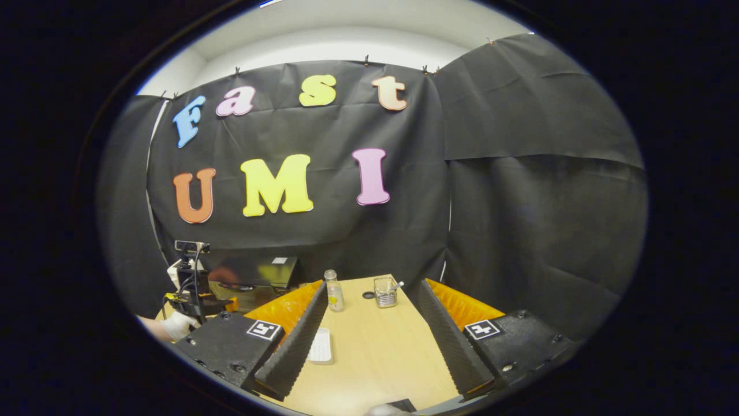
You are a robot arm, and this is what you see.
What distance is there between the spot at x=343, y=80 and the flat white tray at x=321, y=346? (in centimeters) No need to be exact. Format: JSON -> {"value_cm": 131}
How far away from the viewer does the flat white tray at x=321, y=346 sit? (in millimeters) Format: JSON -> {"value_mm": 390}
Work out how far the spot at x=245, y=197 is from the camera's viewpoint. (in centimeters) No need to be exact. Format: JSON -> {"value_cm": 72}
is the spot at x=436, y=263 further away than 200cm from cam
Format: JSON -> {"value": false}
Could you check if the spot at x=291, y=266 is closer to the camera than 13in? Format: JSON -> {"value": false}
